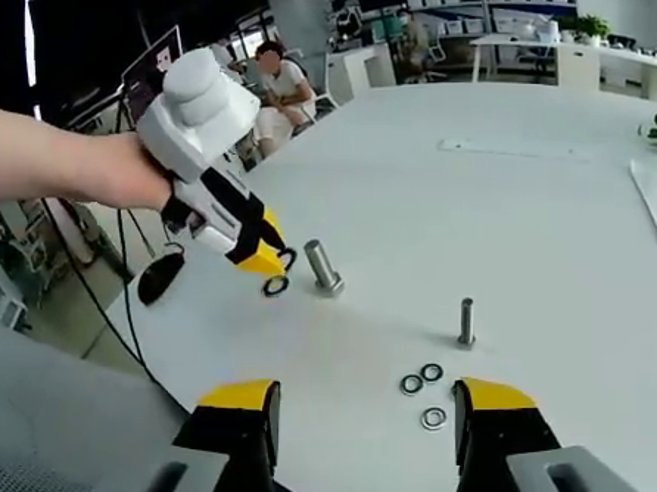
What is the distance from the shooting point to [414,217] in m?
0.418

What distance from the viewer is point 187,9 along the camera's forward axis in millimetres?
3673

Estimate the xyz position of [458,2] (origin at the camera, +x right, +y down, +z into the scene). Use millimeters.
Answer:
(1876, -3752, 3358)

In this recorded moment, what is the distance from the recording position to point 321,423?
23.8cm

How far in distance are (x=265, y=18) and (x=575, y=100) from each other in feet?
20.428

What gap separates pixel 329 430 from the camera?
0.757ft

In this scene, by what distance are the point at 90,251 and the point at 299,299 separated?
369.5 centimetres

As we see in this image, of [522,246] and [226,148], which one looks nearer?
[226,148]

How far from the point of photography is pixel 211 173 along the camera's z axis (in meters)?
0.249

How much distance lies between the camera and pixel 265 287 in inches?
15.73

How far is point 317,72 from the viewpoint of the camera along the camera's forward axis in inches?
104.66

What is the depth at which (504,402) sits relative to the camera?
0.254ft

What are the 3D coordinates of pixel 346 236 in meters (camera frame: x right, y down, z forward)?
(0.026, -0.013, 0.431)

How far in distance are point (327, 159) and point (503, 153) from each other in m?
0.368

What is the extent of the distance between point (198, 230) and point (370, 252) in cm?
22.6

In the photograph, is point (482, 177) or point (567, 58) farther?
point (567, 58)

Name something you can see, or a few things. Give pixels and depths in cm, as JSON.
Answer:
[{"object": "thick stud", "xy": [326, 265], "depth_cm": 33.5}]
